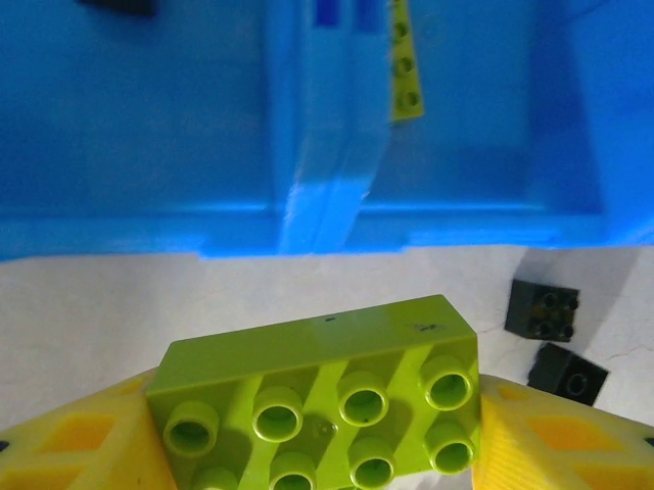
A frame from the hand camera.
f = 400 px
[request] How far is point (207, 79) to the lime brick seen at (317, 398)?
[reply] 16.6 cm.
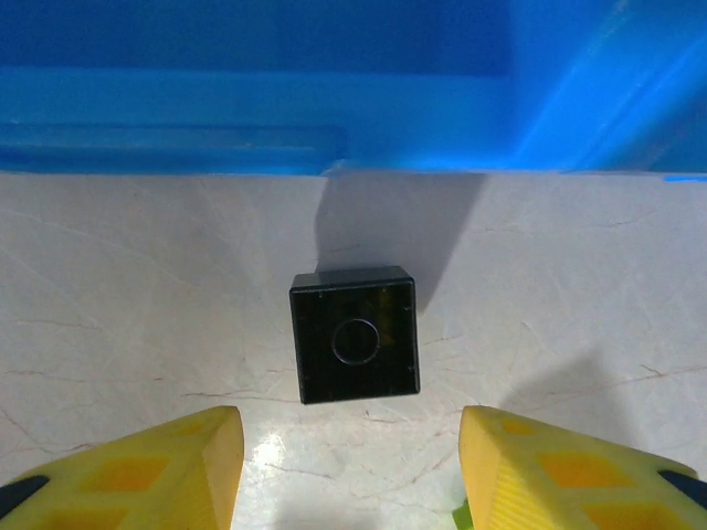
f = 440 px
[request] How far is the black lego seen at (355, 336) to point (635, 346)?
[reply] 9.7 cm.
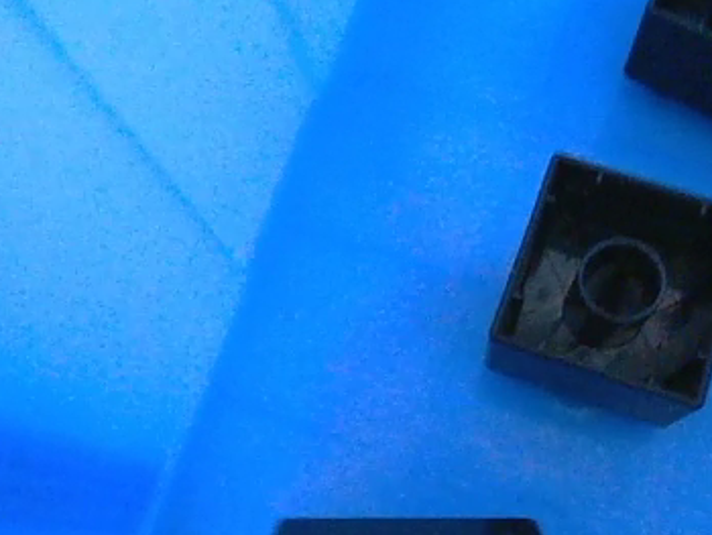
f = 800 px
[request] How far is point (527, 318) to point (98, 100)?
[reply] 7.1 cm.
